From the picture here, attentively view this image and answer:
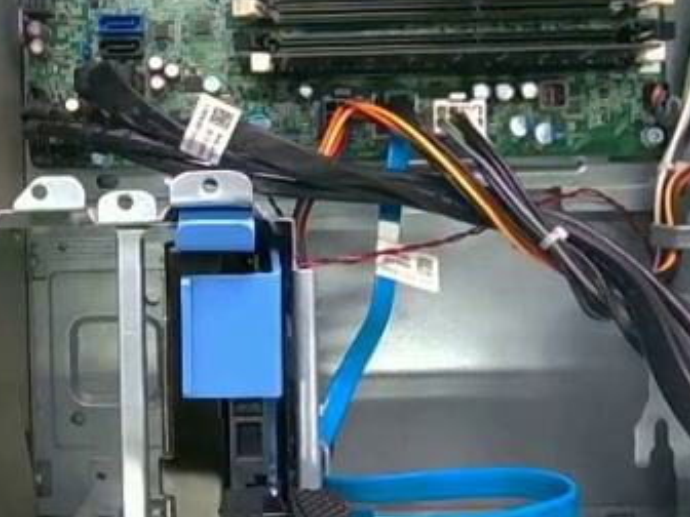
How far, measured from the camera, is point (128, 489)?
0.174 meters

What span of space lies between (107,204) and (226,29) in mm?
159

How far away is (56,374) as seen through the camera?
1.037 feet

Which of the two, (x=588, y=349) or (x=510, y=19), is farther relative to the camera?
(x=588, y=349)

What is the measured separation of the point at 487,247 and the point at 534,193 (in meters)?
0.029

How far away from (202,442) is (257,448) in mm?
12

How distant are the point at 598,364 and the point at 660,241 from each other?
2.47 inches

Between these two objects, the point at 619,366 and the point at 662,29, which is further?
the point at 619,366

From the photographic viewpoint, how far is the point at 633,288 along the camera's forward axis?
0.259 m

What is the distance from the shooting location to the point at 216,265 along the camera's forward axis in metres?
0.172

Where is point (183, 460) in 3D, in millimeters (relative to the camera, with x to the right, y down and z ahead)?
(-35, 44, 176)

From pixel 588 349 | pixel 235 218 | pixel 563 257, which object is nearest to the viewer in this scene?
pixel 235 218

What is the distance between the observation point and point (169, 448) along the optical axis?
17.6 centimetres

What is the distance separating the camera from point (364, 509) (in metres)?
0.170

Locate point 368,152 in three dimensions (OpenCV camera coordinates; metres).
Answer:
(0.008, -0.038, 0.296)

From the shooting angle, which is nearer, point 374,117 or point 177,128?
point 177,128

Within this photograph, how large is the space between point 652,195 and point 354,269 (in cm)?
11.8

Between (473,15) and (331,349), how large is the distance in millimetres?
141

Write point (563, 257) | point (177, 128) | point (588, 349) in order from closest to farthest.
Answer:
1. point (177, 128)
2. point (563, 257)
3. point (588, 349)

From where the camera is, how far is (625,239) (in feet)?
1.103

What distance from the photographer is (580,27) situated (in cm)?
31.4

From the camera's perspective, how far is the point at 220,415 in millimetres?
177

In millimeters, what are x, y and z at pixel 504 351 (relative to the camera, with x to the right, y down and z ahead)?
(63, 37, 343)
